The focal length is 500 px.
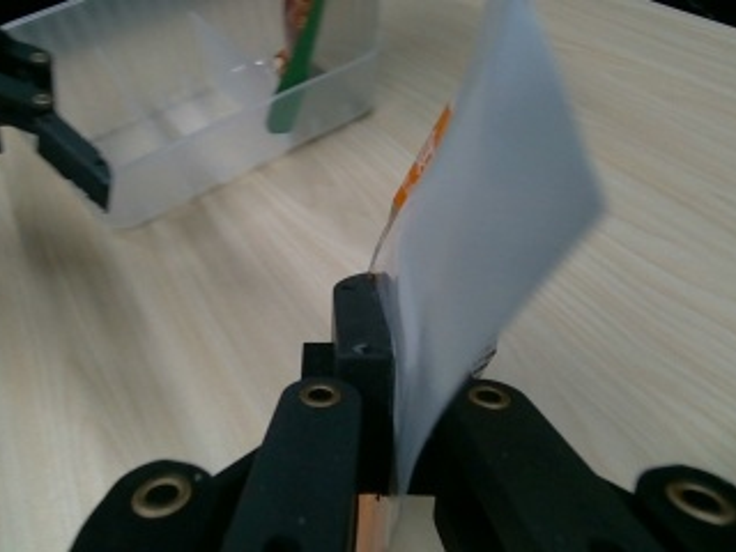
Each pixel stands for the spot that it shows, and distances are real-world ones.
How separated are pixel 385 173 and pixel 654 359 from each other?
186 millimetres

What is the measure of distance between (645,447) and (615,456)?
0.044ft

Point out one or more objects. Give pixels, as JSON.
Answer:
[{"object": "clear box", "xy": [182, 104]}, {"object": "pale packet", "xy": [493, 231]}]

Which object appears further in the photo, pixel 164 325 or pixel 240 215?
pixel 240 215

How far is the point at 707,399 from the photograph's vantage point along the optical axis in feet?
0.75

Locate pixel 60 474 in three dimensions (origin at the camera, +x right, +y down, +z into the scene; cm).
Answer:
(-14.2, 9.2, 21.8)

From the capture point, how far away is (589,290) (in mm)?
267

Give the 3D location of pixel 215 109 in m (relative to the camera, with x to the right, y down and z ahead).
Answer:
(-0.124, -0.135, 0.395)

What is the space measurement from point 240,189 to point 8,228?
0.16 meters

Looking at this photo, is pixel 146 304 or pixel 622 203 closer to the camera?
pixel 146 304

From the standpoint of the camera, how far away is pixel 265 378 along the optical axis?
24.4 cm

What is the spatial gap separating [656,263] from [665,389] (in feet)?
0.24

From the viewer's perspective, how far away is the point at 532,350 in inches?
9.73

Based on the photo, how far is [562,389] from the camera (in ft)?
0.77

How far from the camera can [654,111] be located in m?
0.35

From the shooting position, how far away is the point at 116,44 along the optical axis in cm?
35.3

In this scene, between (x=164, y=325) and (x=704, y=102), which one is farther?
(x=704, y=102)

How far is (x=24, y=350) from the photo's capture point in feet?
0.85
